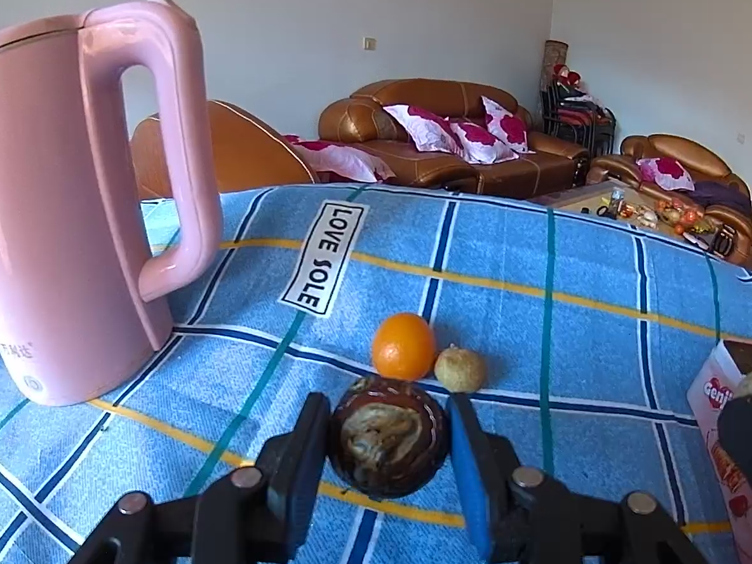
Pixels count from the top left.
(1) Of the small yellowish fruit seen at (460, 370) and the dark brown round fruit seen at (385, 445), which one is farther from the camera?
Solution: the small yellowish fruit
(2) I'm about to grab the dark brown round fruit seen at (385, 445). How wide is it? Use m.
Solution: ~0.035 m
